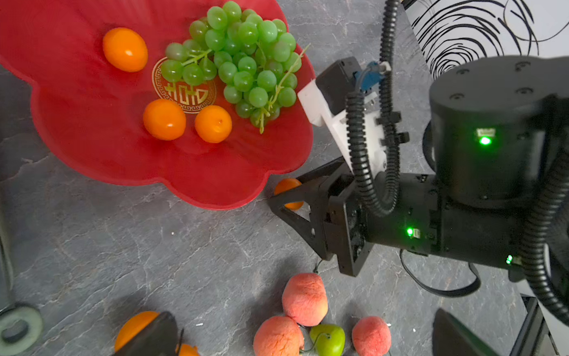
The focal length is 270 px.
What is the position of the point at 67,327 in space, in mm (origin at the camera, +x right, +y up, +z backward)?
(-139, -90, -195)

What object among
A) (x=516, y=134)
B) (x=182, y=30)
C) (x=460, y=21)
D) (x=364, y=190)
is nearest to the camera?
(x=516, y=134)

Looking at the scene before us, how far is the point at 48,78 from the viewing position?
0.624 feet

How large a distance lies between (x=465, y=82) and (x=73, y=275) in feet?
0.88

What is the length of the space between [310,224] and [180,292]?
0.12 m

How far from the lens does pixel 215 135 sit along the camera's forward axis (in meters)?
0.25

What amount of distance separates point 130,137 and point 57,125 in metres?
0.05

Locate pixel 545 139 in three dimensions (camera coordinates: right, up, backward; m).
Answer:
(0.119, 0.016, -0.115)

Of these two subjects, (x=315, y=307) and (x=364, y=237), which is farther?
(x=315, y=307)

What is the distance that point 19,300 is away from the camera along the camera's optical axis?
0.613 feet

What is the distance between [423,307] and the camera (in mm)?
379

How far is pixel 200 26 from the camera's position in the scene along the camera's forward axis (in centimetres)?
27.0

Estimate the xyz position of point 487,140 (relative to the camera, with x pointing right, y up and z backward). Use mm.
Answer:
(96, 17, -121)

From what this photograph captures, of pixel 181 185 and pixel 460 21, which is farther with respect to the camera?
pixel 460 21

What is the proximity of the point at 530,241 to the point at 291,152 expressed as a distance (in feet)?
0.64

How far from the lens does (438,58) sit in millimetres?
646

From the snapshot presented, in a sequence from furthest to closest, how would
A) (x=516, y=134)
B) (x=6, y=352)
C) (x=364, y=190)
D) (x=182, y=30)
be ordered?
(x=182, y=30) → (x=6, y=352) → (x=364, y=190) → (x=516, y=134)

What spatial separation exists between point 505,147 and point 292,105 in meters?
0.19

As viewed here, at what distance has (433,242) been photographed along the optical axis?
0.601 feet

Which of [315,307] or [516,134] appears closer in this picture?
[516,134]

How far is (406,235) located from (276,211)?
0.417ft

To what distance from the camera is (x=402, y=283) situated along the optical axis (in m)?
0.37

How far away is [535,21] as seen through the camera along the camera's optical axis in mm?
492
